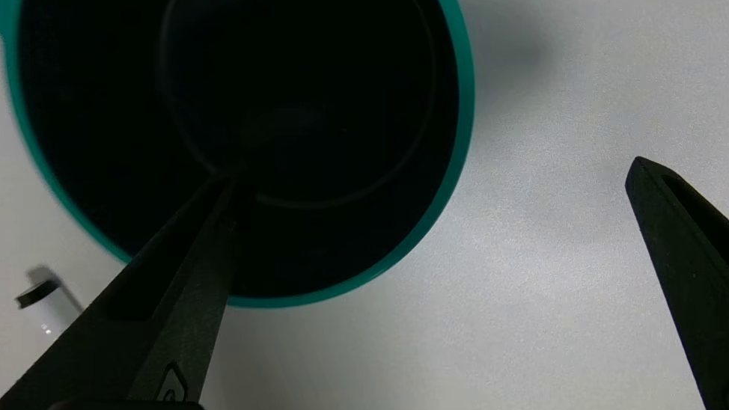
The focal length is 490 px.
distance camera to the pen seen at x=47, y=299 = 21.4 cm
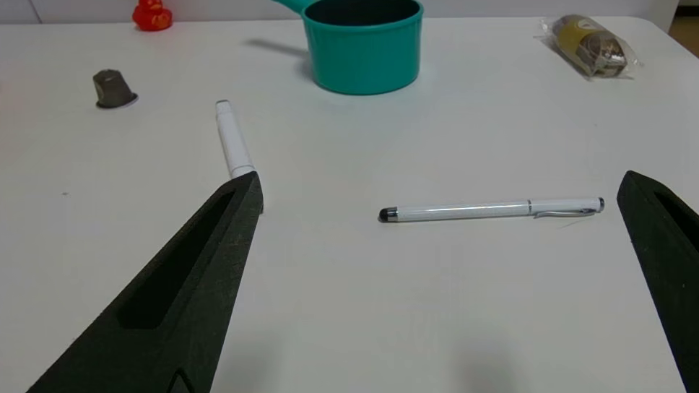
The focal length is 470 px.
distance camera to the white pen seen at x=492, y=210 = 29.6 cm
